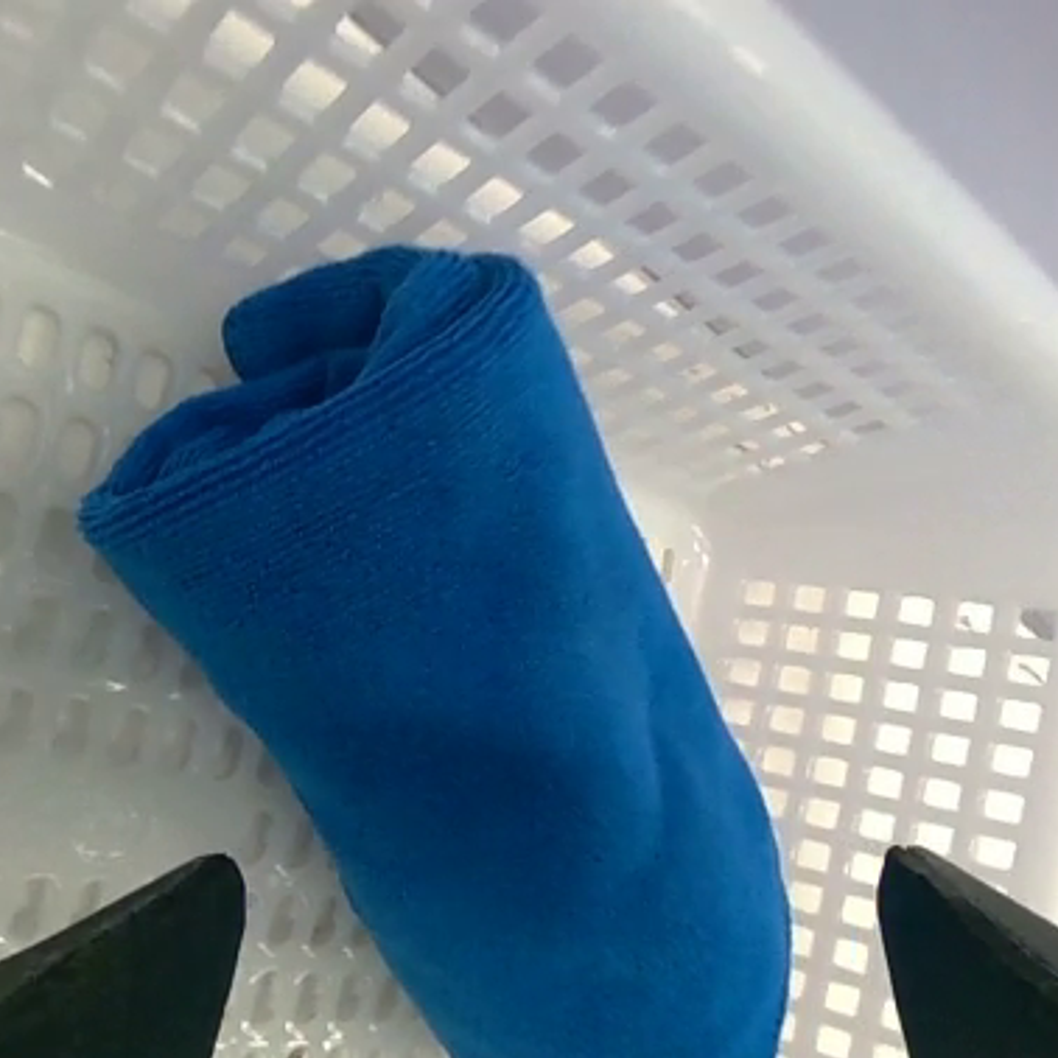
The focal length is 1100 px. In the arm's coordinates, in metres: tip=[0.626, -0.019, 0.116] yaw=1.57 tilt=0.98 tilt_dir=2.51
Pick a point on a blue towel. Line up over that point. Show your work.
Blue towel: pixel (384, 538)
Where the gripper would land: (460, 828)
Gap right in the picture: about -0.016 m
Gap up in the picture: about 0.043 m
Picture right, in the arm's axes = (cos(yaw), sin(yaw)) = (cos(1.57), sin(1.57)) = (0.001, 1.000)
Picture up, in the arm's axes = (-sin(yaw), cos(yaw)) = (-1.000, 0.001)
Move = gap right * picture right + gap up * picture up = -0.016 * (0.001, 1.000) + 0.043 * (-1.000, 0.001) = (-0.043, -0.016) m
New position = tip + move = (0.626, -0.019) + (-0.043, -0.016) = (0.583, -0.035) m
Length of the move = sqrt((-0.043)^2 + (-0.016)^2) = 0.046 m
Lined up before the move (within 0.02 m)? 0.046 >= 0.02, so no
